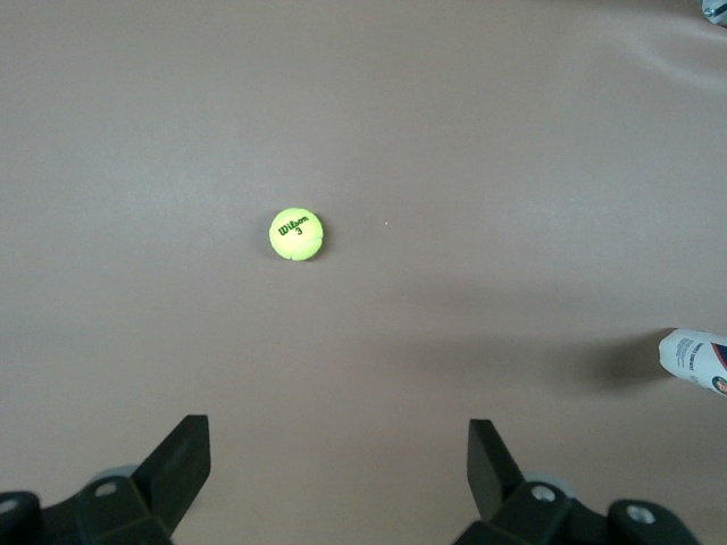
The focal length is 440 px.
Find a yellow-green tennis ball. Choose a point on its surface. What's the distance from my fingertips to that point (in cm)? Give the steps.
Where the fingertips would meet: pixel (339, 443), depth ≈ 16.4 cm
Yellow-green tennis ball: pixel (297, 229), depth ≈ 55.3 cm
Ahead = object depth - fingertip depth = 55.3 - 16.4 = 38.9 cm
Right of the fingertips ≈ -7.7 cm
Down from the fingertips ≈ -12.2 cm
Total distance = √(ahead² + right² + down²) = √(38.9² + (-7.7)² + (-12.2)²) = 41.5 cm
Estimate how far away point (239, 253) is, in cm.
61.2
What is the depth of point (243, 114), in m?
0.60
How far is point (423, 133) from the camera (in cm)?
61.0
